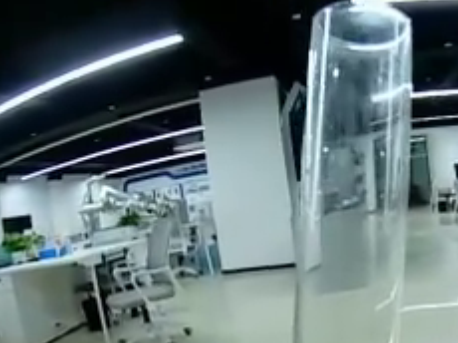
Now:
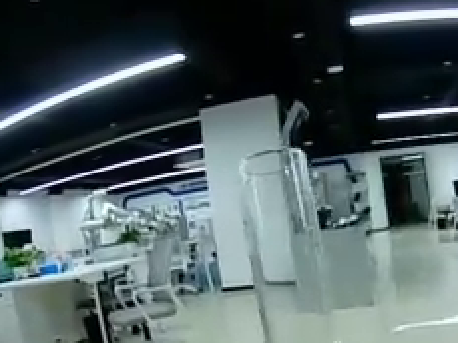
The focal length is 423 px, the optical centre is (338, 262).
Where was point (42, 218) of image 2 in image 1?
[42, 203]
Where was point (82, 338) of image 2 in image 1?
[81, 321]
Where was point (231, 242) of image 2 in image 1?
[231, 224]
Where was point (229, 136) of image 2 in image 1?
[229, 118]
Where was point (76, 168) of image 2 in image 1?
[76, 152]
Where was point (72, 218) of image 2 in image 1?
[72, 202]
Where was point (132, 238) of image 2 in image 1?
[131, 221]
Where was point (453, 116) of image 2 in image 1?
[454, 99]
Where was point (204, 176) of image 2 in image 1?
[203, 159]
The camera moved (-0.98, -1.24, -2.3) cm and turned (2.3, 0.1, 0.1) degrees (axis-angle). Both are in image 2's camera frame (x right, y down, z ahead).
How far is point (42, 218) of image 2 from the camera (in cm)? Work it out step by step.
Match in image 1: (42, 203)
Lens distortion: too large to triangulate
Depth by eye ≈ 481.3 cm
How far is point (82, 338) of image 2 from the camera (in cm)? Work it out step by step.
Match in image 1: (81, 321)
Lens distortion: too large to triangulate
Depth by eye ≈ 333.6 cm
